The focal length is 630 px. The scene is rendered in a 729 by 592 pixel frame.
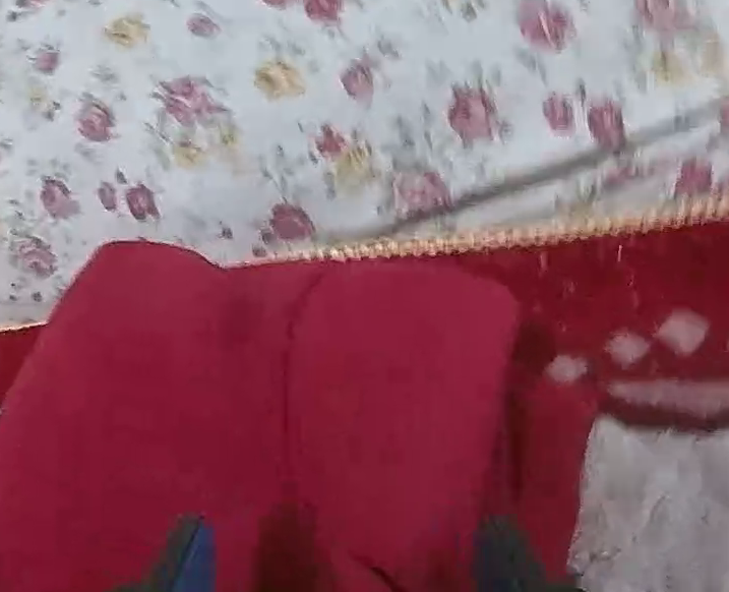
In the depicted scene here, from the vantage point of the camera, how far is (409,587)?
0.136m

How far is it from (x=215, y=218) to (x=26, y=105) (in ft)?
0.512

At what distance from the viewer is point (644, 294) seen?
273 mm

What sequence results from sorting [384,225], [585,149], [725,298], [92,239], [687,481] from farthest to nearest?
1. [92,239]
2. [384,225]
3. [585,149]
4. [725,298]
5. [687,481]

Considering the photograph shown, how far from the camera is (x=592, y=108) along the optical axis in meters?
0.287

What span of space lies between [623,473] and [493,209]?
16.2 centimetres

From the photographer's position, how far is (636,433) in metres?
0.208

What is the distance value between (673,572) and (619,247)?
0.175 metres

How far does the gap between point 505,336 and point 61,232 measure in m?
0.308

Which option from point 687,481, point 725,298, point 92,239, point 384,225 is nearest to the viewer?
point 687,481

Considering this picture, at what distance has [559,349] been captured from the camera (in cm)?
25.4

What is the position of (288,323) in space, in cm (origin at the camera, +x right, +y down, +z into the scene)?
(-2.6, 0.9, 21.1)

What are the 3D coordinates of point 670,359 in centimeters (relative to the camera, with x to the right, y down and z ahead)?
(12.6, 2.3, 23.5)

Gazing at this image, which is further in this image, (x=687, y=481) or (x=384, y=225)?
(x=384, y=225)

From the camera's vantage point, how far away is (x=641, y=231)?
299mm

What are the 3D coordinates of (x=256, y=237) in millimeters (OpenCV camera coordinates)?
(-61, -34, 352)

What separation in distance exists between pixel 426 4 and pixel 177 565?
0.947ft

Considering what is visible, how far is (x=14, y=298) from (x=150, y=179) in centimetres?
15.4

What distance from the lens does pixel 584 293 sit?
0.286 meters

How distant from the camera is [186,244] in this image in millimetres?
362

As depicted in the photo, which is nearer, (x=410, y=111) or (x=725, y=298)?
(x=725, y=298)

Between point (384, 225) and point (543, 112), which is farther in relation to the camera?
point (384, 225)

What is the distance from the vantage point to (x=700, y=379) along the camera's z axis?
22.1 cm
